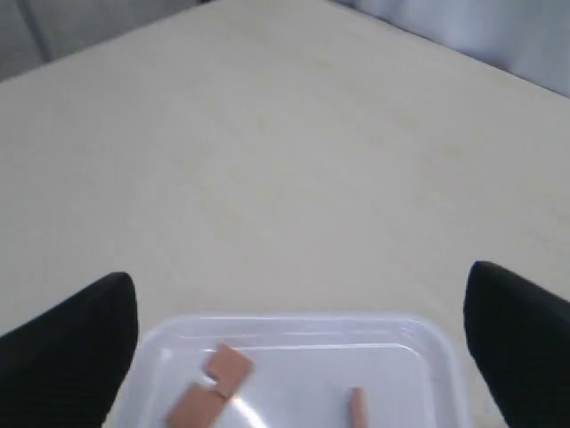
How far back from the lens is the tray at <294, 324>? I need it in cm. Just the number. 27.7
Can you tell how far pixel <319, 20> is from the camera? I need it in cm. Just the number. 57.8
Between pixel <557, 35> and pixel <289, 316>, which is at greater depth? pixel <557, 35>
